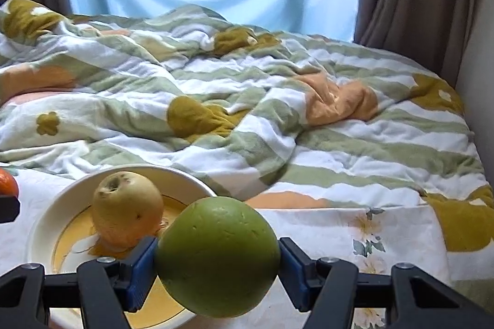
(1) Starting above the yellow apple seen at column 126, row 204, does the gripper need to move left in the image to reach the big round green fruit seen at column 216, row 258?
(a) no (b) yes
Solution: a
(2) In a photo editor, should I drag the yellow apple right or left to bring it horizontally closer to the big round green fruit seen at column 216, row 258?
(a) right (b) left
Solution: a
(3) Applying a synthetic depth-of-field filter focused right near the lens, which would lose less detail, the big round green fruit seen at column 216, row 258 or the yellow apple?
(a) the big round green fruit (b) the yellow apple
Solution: a
